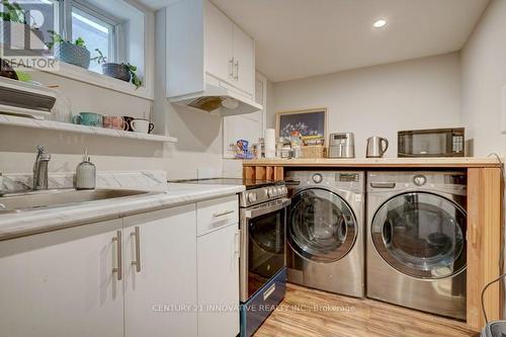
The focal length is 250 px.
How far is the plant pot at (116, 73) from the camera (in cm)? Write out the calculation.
Edges: (102, 65), (131, 74)
Physical span ~ 19.6 cm
Apparent span = sqrt((131 - 102)**2 + (74 - 65)**2) = 30 px
Distance = focal length * physical span / apparent span = 250 * 19.6 / 30 = 163.3 cm
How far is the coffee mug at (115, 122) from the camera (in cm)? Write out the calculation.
Edges: (102, 121), (127, 123)
Physical span ~ 14.4 cm
Apparent span = sqrt((127 - 102)**2 + (123 - 121)**2) = 25 px
Distance = focal length * physical span / apparent span = 250 * 14.4 / 25 = 144.0 cm
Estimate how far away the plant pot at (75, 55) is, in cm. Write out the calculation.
Edges: (57, 49), (90, 59)
Physical span ~ 19.1 cm
Apparent span = sqrt((90 - 57)**2 + (59 - 49)**2) = 34 px
Distance = focal length * physical span / apparent span = 250 * 19.1 / 34 = 140.4 cm
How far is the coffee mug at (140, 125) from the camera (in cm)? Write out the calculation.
Edges: (129, 124), (154, 127)
Physical span ~ 15.4 cm
Apparent span = sqrt((154 - 129)**2 + (127 - 124)**2) = 25 px
Distance = focal length * physical span / apparent span = 250 * 15.4 / 25 = 154.0 cm
